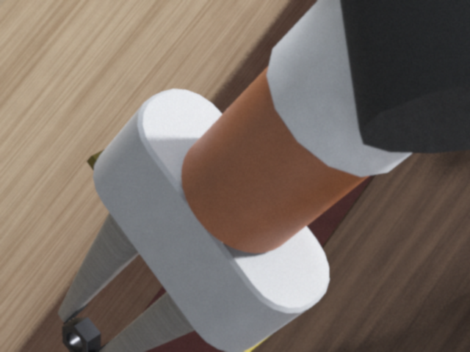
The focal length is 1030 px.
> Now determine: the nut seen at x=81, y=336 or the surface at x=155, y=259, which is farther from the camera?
nut seen at x=81, y=336
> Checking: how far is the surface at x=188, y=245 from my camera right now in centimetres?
42.7
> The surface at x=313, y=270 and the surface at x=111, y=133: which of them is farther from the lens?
surface at x=111, y=133
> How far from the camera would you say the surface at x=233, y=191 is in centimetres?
39.1
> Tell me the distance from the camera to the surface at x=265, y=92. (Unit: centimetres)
37.0
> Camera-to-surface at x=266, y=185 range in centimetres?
38.1
